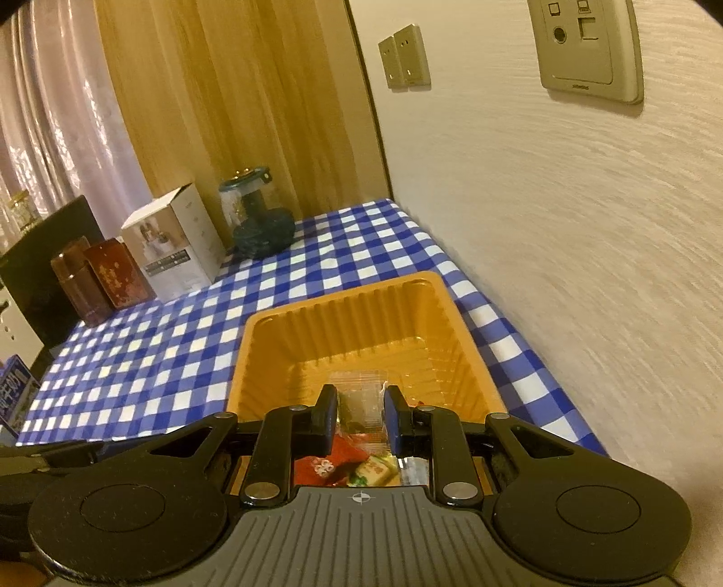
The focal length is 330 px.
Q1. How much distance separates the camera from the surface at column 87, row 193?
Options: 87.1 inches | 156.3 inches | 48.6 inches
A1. 48.6 inches

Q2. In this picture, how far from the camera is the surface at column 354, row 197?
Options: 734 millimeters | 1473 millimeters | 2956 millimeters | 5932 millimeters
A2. 734 millimeters

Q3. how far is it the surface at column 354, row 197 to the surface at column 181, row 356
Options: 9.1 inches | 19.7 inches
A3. 19.7 inches

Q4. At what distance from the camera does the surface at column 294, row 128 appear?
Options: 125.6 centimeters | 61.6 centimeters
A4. 61.6 centimeters

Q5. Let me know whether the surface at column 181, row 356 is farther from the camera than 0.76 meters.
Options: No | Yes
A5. No

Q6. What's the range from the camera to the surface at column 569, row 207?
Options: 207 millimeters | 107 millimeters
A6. 207 millimeters

